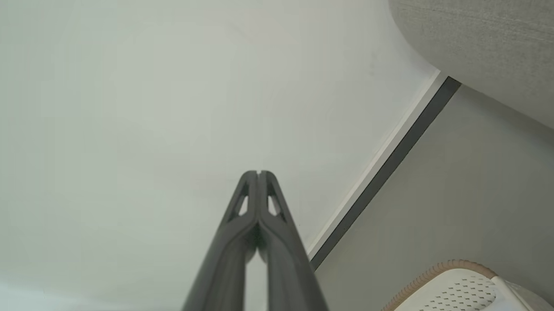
[request] Less than 6.3 in from the camera: is that where the seat located at (513, 32) is? Write 1 for yes and 0 for no.
[reply] 0
[request] What depth does the camera see the surface at (404, 244) at, in inches? A rough figure will do.
[reply] 24
[request] What's the depth to the surface at (137, 285), in inches? A rough figure will do.
[reply] 33
[request] Distance, the seat located at (513, 32) to the surface at (3, 218), in inches? A rough figure will do.
[reply] 39
[request] distance camera the surface at (340, 244)
I need it in inches. A rough figure will do.
[reply] 32
[request] Looking at this photo, is the surface at (3, 218) or the surface at (491, 122) farther from where the picture was taken?
[reply] surface at (3, 218)
